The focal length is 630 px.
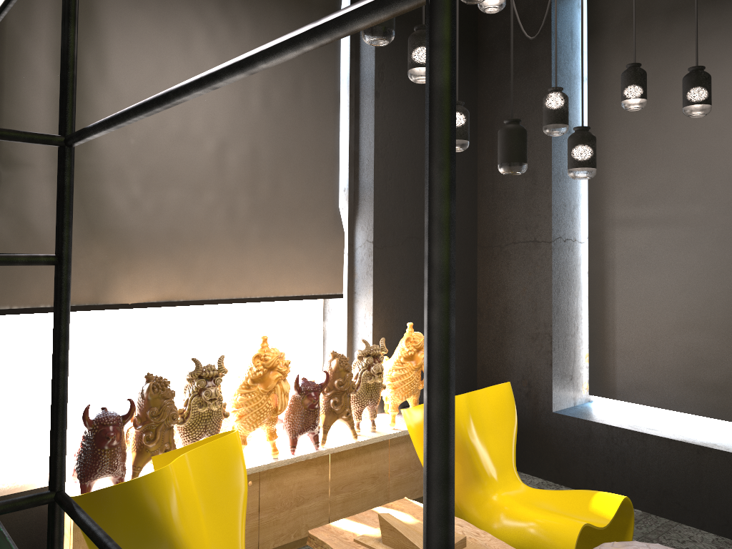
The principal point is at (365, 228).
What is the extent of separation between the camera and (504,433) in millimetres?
3456

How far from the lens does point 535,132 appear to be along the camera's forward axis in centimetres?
467

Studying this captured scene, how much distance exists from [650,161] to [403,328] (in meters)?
2.10

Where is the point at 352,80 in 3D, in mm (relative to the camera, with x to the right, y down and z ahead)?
(-100, -1060, 4521)

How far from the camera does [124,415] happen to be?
109 inches

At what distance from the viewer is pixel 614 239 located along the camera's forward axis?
4632mm

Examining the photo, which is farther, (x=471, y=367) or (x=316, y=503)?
(x=471, y=367)

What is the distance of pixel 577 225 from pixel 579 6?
1.68 m

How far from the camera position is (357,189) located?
447 cm

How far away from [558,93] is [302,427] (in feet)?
7.12

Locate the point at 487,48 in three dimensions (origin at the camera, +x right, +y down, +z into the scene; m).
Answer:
(0.97, -1.44, 5.03)

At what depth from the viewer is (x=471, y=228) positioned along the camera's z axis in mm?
5009

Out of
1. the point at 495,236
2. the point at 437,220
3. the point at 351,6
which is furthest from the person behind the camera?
the point at 495,236

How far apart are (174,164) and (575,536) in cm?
278

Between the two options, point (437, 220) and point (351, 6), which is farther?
point (351, 6)

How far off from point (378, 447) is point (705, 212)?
103 inches

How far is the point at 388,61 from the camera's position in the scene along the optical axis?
4464 millimetres

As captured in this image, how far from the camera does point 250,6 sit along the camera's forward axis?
4.00 meters

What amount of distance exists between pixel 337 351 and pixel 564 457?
5.72ft

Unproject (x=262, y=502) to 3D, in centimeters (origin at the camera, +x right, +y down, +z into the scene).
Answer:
(-53, 141, 327)

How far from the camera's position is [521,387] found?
15.4 ft

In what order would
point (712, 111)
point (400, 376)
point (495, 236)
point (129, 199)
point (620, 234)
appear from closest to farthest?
point (129, 199)
point (400, 376)
point (712, 111)
point (620, 234)
point (495, 236)

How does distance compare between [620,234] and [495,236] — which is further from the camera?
[495,236]
